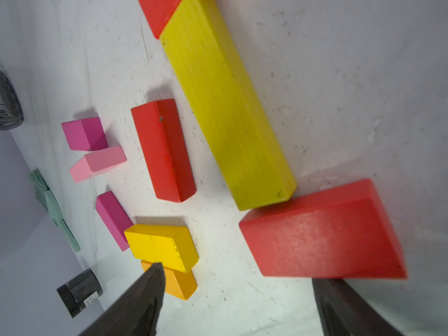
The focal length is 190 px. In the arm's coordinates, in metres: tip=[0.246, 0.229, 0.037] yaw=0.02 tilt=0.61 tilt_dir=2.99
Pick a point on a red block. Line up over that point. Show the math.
Red block: pixel (320, 233)
Going straight down, the gripper lands at: (261, 242)
Offset right in the picture ~ 0.033 m
Offset up in the picture ~ 0.032 m
Picture right, in the arm's axes = (cos(yaw), sin(yaw)) = (cos(0.02), sin(0.02)) = (1.000, 0.020)
Picture up, in the arm's axes = (-sin(yaw), cos(yaw)) = (-0.020, 1.000)
Move = offset right * picture right + offset up * picture up = 0.033 * (1.000, 0.020) + 0.032 * (-0.020, 1.000) = (0.032, 0.033) m
Target = tip + move = (0.246, 0.229) + (0.032, 0.033) = (0.278, 0.262) m
Length of the move = sqrt(0.032**2 + 0.033**2) = 0.046 m
Already lined up (within 0.02 m)? 0.046 >= 0.02, so no
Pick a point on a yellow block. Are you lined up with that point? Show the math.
Yellow block: pixel (227, 110)
Going straight down, the gripper lands at: (261, 242)
Offset right in the picture ~ -0.011 m
Offset up in the picture ~ 0.072 m
Picture right, in the arm's axes = (cos(yaw), sin(yaw)) = (cos(0.02), sin(0.02)) = (1.000, 0.020)
Picture up, in the arm's axes = (-sin(yaw), cos(yaw)) = (-0.020, 1.000)
Move = offset right * picture right + offset up * picture up = -0.011 * (1.000, 0.020) + 0.072 * (-0.020, 1.000) = (-0.012, 0.072) m
Target = tip + move = (0.246, 0.229) + (-0.012, 0.072) = (0.234, 0.301) m
Length of the move = sqrt((-0.012)**2 + 0.072**2) = 0.073 m
Lined up (within 0.02 m)? 0.073 >= 0.02, so no
